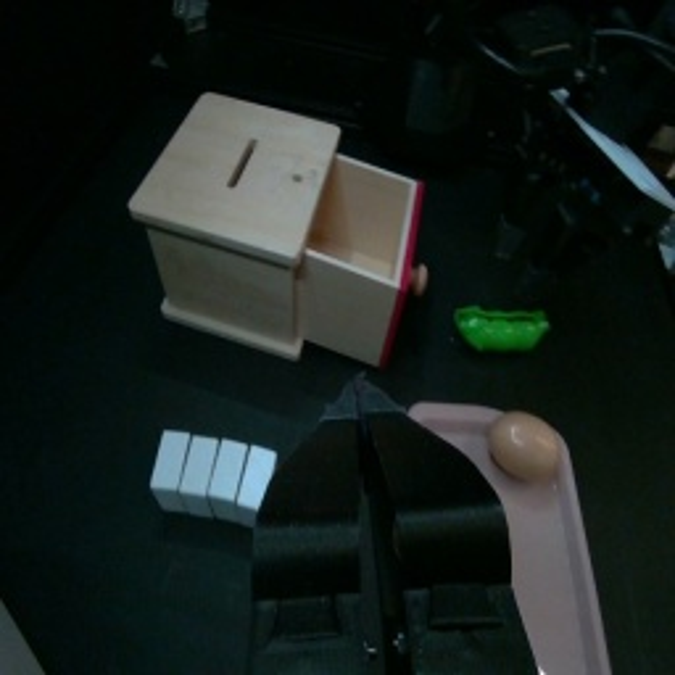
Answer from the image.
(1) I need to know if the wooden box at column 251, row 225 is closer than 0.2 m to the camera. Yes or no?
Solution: No.
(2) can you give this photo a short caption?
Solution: gripper over a dark table with a wooden drawer box
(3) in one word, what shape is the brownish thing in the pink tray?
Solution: oval
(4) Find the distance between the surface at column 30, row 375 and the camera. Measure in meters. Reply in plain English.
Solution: The depth of the surface at column 30, row 375 is 0.366 m.
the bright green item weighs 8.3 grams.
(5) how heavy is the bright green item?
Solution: 8.3 grams
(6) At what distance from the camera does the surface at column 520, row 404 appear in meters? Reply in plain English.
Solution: Looking through the camera, the surface at column 520, row 404 is about 0.389 m away.
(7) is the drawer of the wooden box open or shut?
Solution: the drawer is pulled open.
